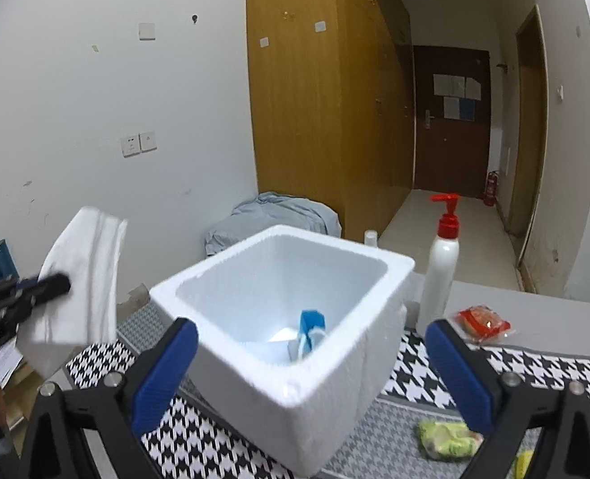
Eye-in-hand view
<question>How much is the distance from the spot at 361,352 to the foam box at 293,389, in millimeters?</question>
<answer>61</answer>
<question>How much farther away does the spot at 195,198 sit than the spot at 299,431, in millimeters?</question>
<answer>1198</answer>
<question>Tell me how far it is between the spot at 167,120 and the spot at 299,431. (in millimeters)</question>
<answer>1294</answer>
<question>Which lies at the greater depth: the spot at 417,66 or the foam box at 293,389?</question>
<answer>spot at 417,66</answer>
